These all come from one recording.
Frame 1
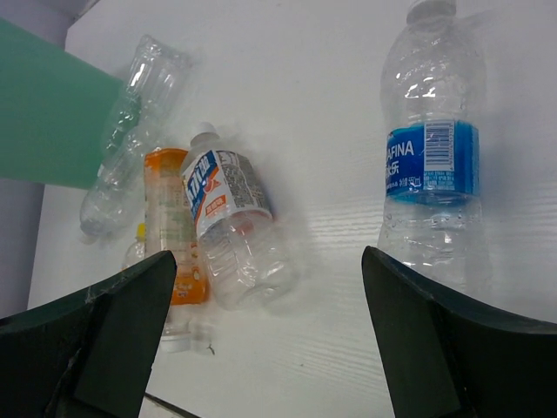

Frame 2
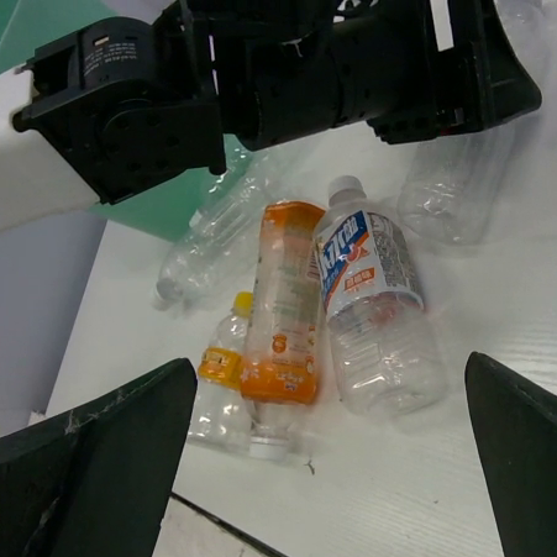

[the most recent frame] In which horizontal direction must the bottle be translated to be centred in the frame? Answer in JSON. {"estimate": "left"}
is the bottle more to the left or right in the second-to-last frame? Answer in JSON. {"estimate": "right"}
